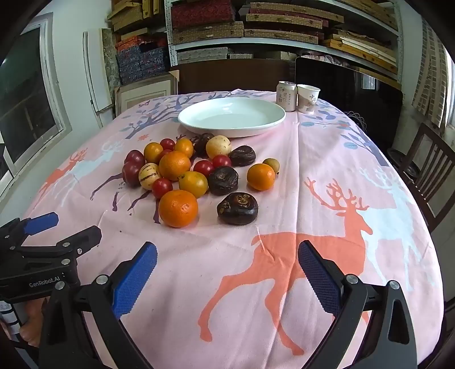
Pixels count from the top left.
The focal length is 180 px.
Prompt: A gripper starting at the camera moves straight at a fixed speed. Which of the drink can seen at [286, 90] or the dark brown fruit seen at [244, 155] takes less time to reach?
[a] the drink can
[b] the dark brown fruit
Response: b

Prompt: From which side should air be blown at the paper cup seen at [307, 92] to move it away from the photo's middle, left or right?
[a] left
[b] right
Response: a

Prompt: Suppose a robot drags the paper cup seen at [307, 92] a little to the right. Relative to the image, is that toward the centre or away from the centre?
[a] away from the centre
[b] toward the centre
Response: a

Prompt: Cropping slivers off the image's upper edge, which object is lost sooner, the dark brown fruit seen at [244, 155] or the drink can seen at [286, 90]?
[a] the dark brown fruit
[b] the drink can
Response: b

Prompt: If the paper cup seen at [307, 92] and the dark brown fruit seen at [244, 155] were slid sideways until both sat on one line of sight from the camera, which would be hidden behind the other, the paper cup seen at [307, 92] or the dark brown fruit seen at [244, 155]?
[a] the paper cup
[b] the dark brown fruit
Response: a

